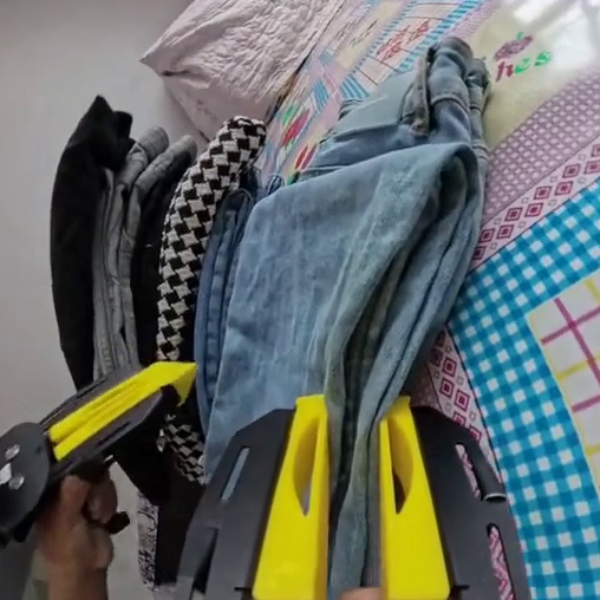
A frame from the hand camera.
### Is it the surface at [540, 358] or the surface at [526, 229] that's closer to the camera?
the surface at [540, 358]

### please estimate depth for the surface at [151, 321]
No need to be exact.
18 inches

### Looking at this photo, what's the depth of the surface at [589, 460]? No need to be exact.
3 inches

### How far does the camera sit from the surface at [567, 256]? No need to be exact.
4 inches

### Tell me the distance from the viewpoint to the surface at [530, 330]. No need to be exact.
4 inches

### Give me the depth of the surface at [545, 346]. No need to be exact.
4 inches

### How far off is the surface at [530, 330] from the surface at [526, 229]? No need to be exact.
2 inches

